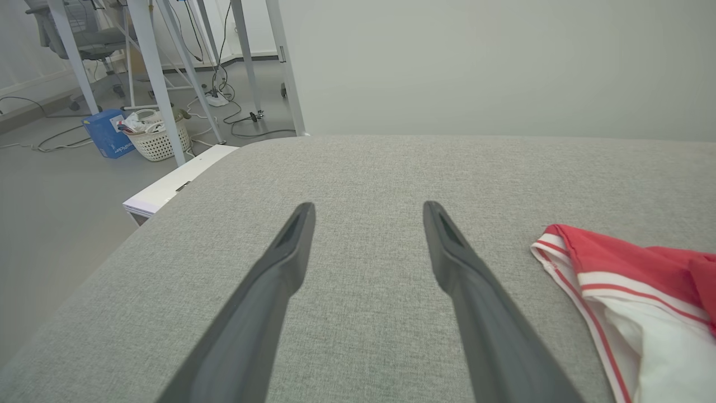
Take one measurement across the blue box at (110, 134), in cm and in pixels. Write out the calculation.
Actual size ≈ 22.2 cm
Opposite edges: (100, 112), (121, 155)
Size in the image = sqrt((121 - 100)^2 + (155 - 112)^2) = 48 px
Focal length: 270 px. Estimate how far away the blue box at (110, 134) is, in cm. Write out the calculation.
Distance from the camera = focal length * actual size / size in the image = 270 * 22.2 / 48 = 124.9 cm
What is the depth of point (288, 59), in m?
0.634
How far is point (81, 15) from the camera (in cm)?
198.4
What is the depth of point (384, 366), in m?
0.165
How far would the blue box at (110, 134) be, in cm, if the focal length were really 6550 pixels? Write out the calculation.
Distance from the camera = focal length * actual size / size in the image = 6550 * 22.2 / 48 = 3029.4 cm
